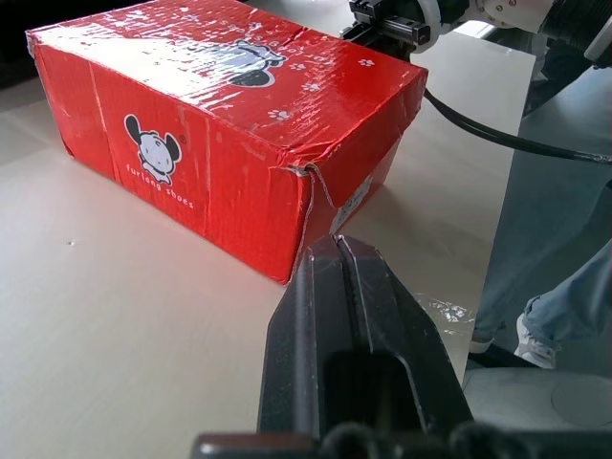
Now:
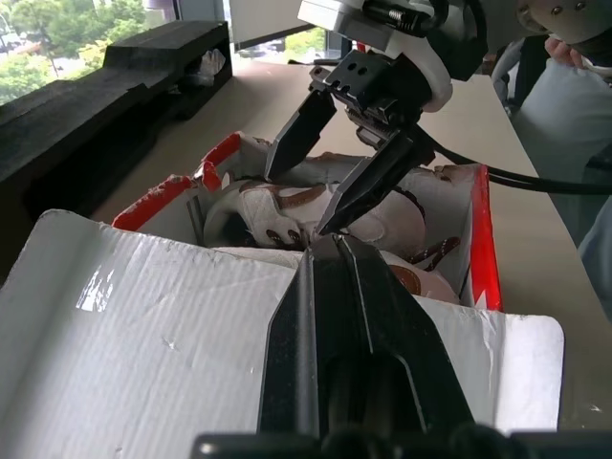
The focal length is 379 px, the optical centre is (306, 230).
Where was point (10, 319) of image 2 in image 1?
out of view
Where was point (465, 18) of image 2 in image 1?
out of view
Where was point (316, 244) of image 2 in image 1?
on the gripper
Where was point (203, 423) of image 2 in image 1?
[24, 195]
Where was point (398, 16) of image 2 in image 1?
out of view
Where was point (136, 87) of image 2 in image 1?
out of view
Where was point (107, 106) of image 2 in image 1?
out of view
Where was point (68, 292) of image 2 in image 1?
out of view
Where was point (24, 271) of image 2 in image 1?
out of view
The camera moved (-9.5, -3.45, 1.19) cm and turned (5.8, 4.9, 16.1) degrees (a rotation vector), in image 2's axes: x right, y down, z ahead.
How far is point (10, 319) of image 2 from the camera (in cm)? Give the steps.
Match in image 1: out of view, so can't triangulate
Depth ~ 16.4 cm
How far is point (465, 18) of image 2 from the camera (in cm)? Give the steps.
Match in image 1: out of view, so can't triangulate
Depth ~ 20.1 cm
